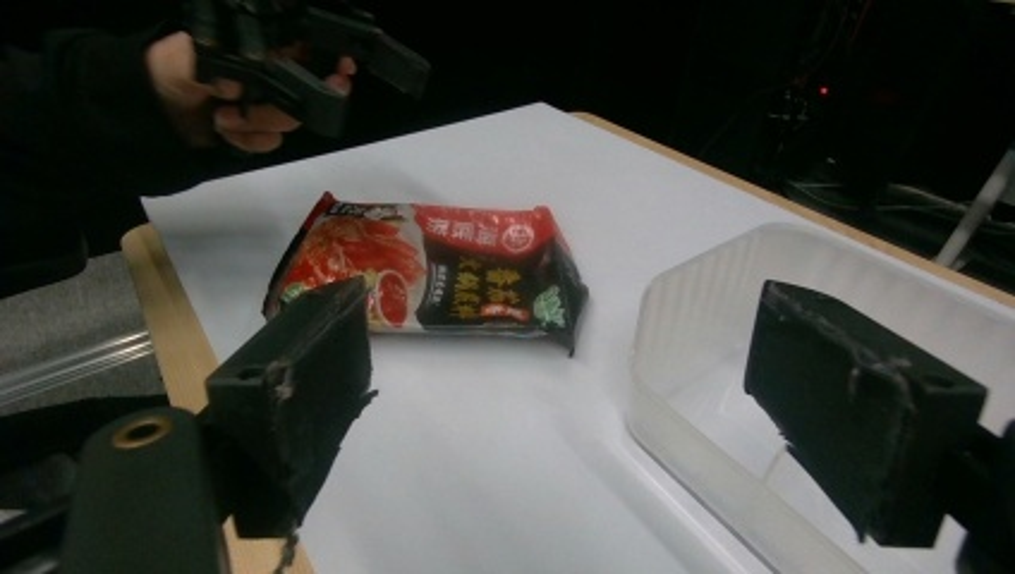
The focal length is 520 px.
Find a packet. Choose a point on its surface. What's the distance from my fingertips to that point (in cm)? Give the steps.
Where the fingertips would meet: pixel (547, 316), depth ~ 11.2 cm
Packet: pixel (434, 273), depth ~ 37.3 cm
Forward = object depth - fingertip depth = 37.3 - 11.2 = 26.1 cm
Right of the fingertips ~ -6.0 cm
Down from the fingertips ~ -1.6 cm
Total distance = sqrt(forward**2 + right**2 + down**2) = sqrt(26.1**2 + (-6.0)**2 + (-1.6)**2) = 26.8 cm
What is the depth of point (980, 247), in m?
1.745
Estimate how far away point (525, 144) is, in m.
0.624
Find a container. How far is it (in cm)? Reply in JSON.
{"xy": [693, 336], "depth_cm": 31.2}
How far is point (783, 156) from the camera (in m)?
1.984
